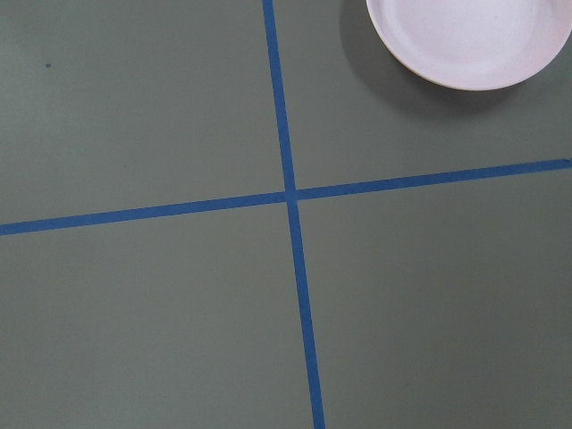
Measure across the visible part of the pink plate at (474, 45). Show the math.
Physical size ≈ 16.3 cm
Opposite edges: (386, 45), (563, 45)
Size in the image = 563 - 386 = 177 px
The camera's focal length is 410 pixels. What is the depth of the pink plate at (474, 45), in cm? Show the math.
Distance = focal length · physical size / size in the image = 410 · 16.3 / 177 = 37.8 cm
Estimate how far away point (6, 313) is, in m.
0.384
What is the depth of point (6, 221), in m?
0.390
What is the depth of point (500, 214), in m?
0.395
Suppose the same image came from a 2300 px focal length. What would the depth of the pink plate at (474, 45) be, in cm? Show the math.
Distance = focal length · physical size / size in the image = 2300 · 16.3 / 177 = 211.8 cm
